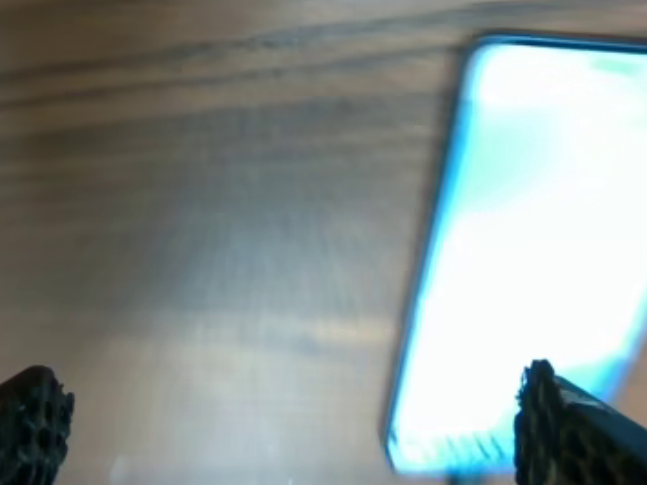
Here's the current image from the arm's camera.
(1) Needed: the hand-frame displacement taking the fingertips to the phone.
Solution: right by 7.3 centimetres / up by 2.4 centimetres / forward by 6.4 centimetres
